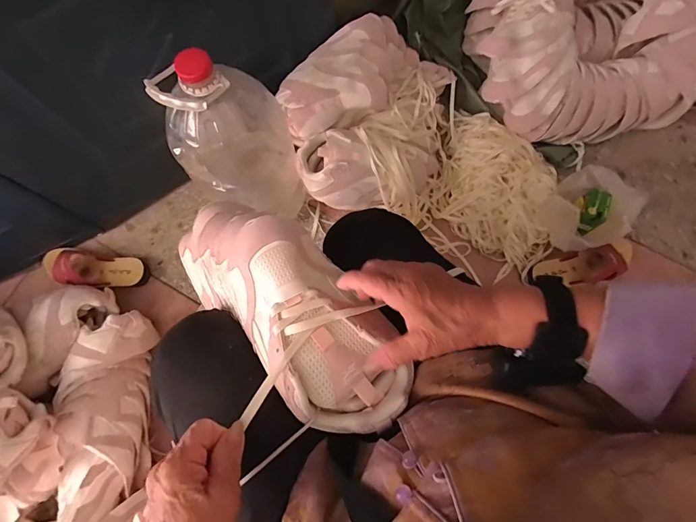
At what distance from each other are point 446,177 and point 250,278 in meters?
0.636

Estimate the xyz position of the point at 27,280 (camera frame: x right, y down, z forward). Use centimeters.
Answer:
(-69.4, 4.2, 83.0)

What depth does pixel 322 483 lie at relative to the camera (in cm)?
33.2

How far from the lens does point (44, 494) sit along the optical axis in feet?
2.306

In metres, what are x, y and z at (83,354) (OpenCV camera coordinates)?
(-0.477, 0.168, 0.692)

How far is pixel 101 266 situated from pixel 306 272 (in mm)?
670

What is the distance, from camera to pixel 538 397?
335 millimetres

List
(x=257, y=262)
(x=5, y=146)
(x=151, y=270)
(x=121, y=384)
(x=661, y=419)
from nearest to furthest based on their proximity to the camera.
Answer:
(x=661, y=419) < (x=257, y=262) < (x=5, y=146) < (x=121, y=384) < (x=151, y=270)

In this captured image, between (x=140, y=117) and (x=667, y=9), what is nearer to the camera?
(x=140, y=117)

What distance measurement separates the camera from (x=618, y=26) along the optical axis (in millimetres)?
872

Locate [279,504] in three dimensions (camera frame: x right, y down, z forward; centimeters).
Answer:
(-6.1, 21.5, 33.9)

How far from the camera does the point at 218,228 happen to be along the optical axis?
42.3 cm

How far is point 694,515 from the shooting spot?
172 mm

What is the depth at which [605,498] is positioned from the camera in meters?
0.195

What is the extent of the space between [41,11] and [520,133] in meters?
0.895

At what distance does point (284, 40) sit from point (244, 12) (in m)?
0.097

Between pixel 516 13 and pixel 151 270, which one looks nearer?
pixel 516 13

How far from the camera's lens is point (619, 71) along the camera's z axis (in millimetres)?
837

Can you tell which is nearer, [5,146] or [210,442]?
[210,442]

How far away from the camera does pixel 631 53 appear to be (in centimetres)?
88.0

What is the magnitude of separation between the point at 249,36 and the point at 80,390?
0.715 m

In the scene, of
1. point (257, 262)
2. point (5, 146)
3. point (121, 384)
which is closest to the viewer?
point (257, 262)

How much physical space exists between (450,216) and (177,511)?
0.769 metres
